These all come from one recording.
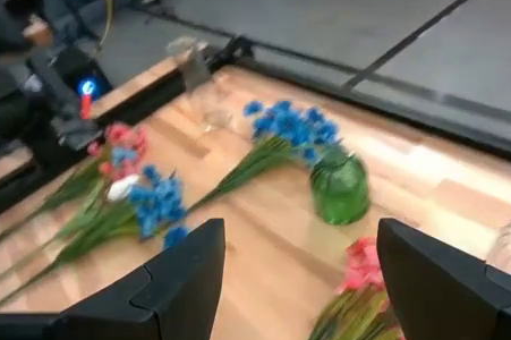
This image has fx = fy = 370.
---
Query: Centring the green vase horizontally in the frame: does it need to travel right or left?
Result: left
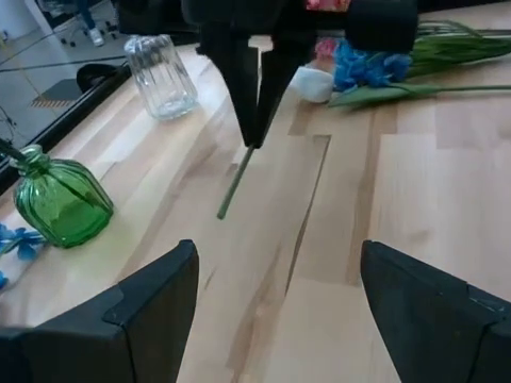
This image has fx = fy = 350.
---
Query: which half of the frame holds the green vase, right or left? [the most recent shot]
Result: left
